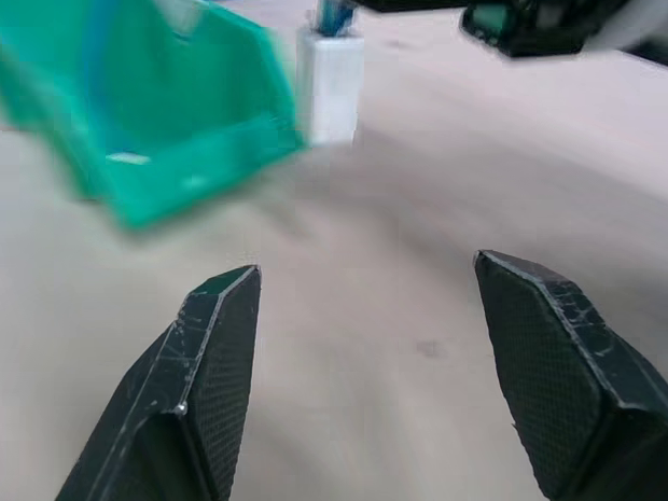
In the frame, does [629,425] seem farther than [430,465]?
No

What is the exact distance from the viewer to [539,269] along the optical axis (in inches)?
3.20

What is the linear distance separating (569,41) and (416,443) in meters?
0.14

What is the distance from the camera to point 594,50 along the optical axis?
145 mm

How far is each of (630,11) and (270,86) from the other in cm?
16.6

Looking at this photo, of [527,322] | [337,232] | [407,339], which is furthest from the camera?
[337,232]

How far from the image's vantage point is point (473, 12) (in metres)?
0.14

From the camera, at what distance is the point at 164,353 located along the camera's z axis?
2.54 inches

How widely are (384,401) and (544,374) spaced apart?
9.5cm

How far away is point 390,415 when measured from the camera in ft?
0.50

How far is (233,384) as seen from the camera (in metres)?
0.08

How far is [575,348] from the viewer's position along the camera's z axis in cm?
6.4

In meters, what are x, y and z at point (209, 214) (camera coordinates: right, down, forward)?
(-0.067, -0.019, 0.230)

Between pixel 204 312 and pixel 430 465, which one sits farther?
pixel 430 465

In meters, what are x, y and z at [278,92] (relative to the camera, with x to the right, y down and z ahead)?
(-0.031, -0.088, 0.235)

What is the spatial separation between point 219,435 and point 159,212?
155 mm

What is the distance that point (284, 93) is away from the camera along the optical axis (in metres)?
0.23

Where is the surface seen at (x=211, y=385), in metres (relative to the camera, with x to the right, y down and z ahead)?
(-0.019, 0.021, 0.066)

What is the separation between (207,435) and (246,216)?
0.583 feet

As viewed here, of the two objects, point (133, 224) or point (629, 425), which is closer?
point (629, 425)

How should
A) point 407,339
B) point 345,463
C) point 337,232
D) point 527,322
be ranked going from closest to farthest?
point 527,322, point 345,463, point 407,339, point 337,232

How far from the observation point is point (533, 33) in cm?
13.3
